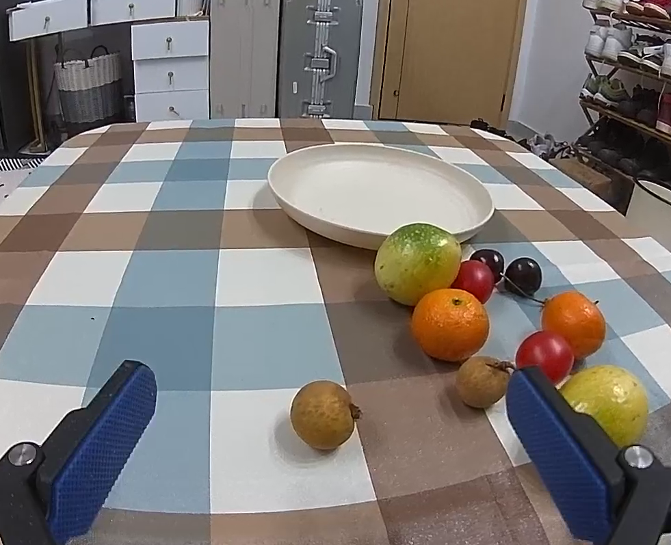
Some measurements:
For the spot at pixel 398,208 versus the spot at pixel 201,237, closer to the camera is the spot at pixel 201,237.
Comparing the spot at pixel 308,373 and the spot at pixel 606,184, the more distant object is the spot at pixel 606,184.
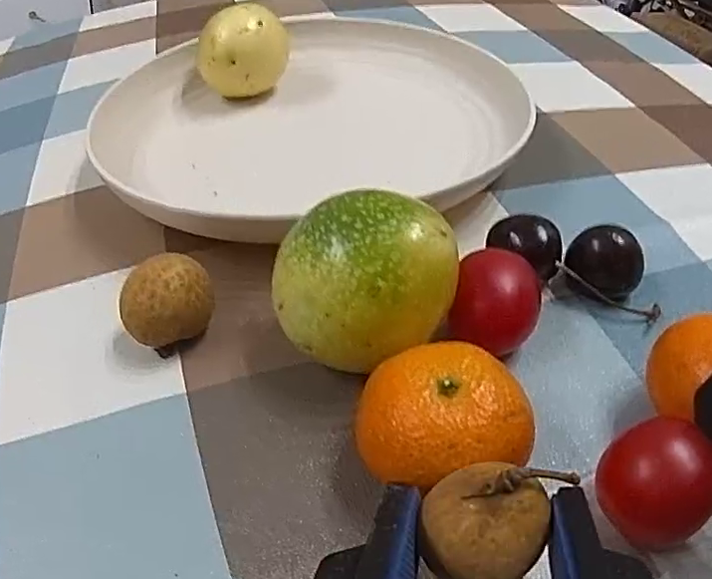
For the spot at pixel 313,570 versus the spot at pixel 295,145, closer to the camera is the spot at pixel 313,570.
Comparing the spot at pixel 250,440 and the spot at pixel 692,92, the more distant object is the spot at pixel 692,92.
